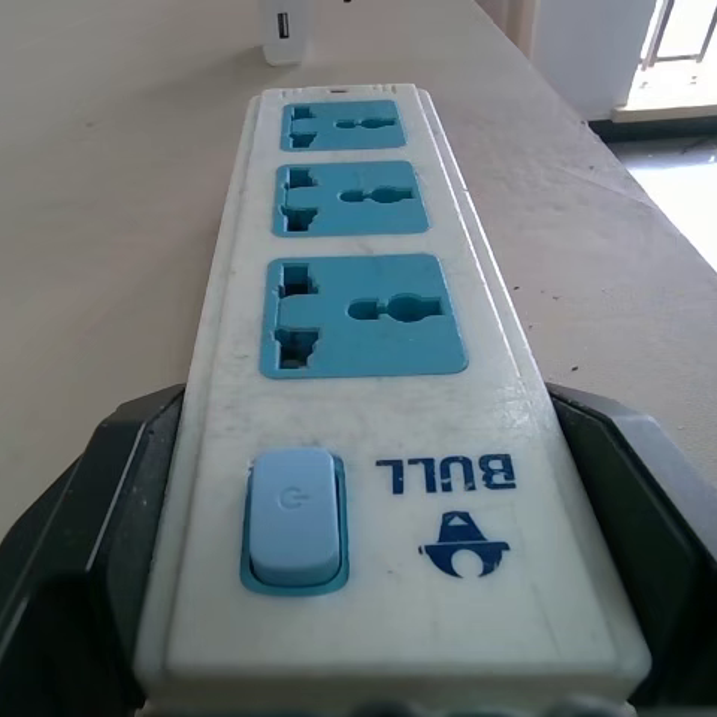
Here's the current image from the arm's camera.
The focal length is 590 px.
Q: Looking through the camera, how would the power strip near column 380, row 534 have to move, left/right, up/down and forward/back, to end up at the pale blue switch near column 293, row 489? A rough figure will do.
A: 0.01 m left, 0.01 m up, 0.00 m forward
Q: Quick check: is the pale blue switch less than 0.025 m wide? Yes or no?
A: yes
